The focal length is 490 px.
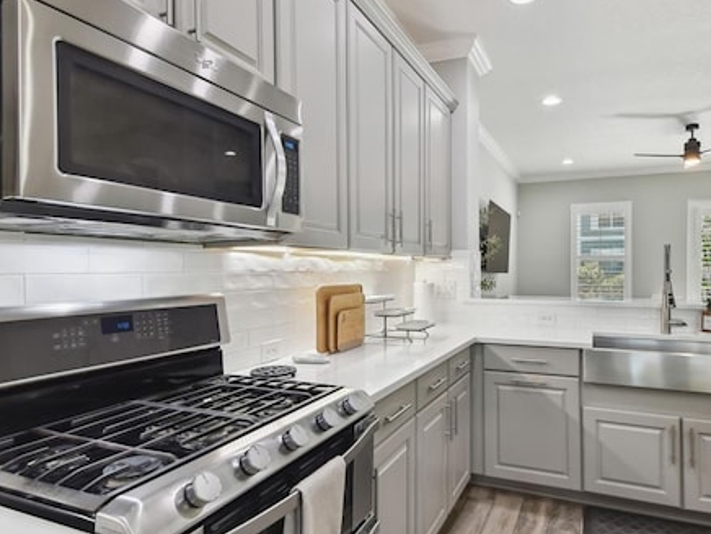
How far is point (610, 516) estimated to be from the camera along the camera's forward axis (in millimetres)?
2457

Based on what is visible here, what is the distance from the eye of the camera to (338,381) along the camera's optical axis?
1712 millimetres

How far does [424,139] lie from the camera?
9.35 ft

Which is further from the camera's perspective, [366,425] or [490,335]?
[490,335]

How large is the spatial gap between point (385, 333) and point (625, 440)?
1375 millimetres

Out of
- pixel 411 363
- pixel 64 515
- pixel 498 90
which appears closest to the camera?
pixel 64 515

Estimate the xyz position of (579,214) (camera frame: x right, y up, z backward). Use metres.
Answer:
(3.42, 0.79, -7.13)

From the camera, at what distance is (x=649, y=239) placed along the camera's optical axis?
6.62 meters

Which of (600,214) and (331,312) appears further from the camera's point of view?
(600,214)

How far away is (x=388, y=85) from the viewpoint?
2.41 metres

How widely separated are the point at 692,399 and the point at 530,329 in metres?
1.01

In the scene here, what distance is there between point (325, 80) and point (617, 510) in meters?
2.58

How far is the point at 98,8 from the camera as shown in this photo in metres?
1.02

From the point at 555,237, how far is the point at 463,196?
4.59 metres

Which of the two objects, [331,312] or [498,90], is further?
[498,90]

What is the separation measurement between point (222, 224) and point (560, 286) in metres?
6.94

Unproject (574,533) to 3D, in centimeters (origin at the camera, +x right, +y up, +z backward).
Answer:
(109, -131, -233)

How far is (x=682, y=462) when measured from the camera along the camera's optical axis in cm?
229

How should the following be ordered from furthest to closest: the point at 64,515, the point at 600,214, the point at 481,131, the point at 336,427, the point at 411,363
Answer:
the point at 600,214, the point at 481,131, the point at 411,363, the point at 336,427, the point at 64,515

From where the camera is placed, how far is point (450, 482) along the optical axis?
7.85 feet

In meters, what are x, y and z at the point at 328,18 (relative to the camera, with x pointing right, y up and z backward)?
(-0.09, 0.95, -1.90)

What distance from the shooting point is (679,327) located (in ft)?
9.24

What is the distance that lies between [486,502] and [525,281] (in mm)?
5350
